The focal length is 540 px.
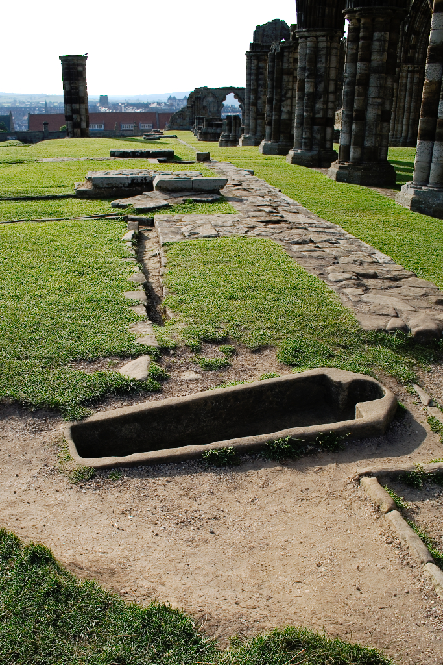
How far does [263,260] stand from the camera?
21.8ft

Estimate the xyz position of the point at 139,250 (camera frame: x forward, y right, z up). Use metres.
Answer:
(7.48, -1.13, 1.13)

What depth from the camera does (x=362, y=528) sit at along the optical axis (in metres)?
2.75

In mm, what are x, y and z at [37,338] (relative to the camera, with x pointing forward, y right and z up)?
(4504, -1540, -52)

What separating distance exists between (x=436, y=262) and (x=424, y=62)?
2250 cm

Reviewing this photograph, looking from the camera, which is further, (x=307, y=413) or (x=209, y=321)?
(x=209, y=321)

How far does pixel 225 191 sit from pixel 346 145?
4296 millimetres

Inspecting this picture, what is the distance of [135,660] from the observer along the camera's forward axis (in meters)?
2.00

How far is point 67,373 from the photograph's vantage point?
156 inches

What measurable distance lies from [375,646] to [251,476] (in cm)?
120

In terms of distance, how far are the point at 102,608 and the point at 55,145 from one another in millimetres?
24861

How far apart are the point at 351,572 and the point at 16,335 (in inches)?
130

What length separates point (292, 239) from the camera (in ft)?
25.6

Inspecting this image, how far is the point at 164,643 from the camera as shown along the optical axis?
207cm

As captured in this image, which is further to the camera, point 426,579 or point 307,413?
point 307,413

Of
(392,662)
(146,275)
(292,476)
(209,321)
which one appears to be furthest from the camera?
(146,275)

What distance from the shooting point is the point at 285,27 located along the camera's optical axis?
35500mm

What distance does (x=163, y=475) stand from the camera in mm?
3127

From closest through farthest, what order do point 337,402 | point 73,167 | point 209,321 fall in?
point 337,402 < point 209,321 < point 73,167

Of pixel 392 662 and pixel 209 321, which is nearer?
pixel 392 662

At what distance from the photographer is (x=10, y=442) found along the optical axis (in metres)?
3.33

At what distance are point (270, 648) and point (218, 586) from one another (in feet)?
1.23

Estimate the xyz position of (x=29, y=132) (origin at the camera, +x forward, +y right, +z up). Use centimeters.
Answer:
(3962, -1412, 1472)
